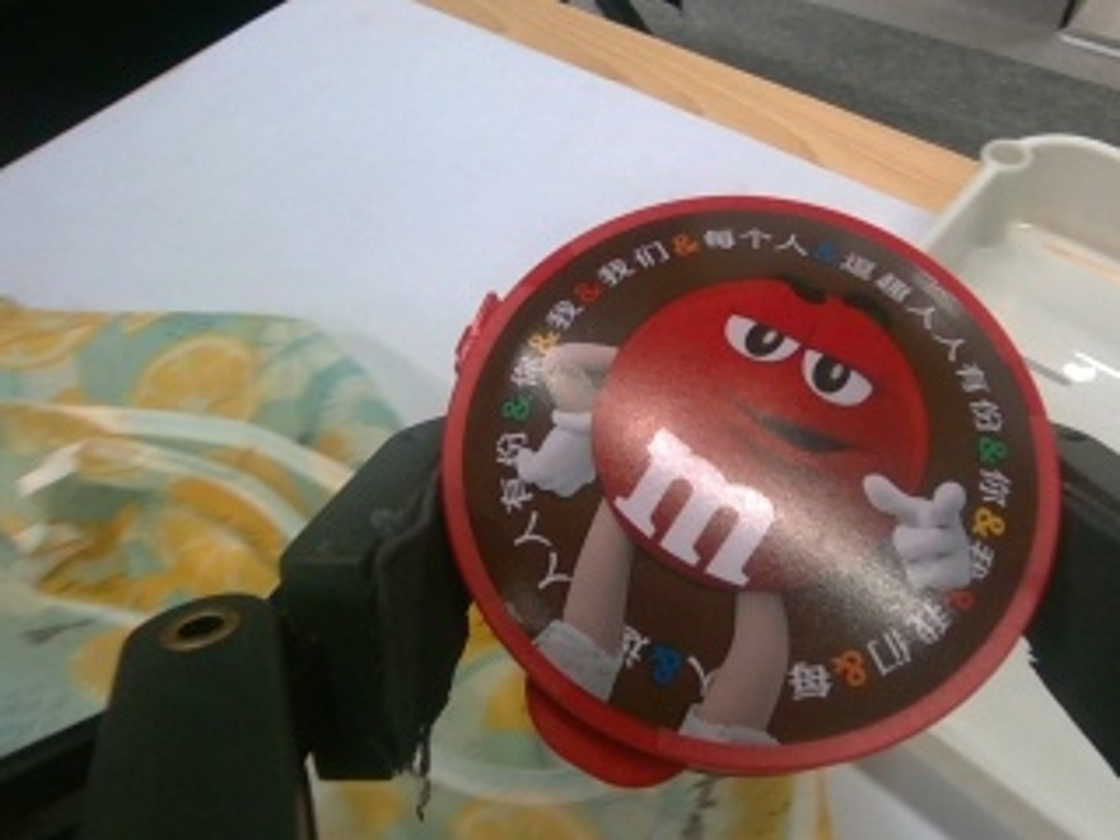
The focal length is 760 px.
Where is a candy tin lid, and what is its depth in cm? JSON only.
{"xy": [754, 484], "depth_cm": 8.0}
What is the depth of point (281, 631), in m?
0.064
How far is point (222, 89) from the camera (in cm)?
39.0
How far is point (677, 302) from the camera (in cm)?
8.7
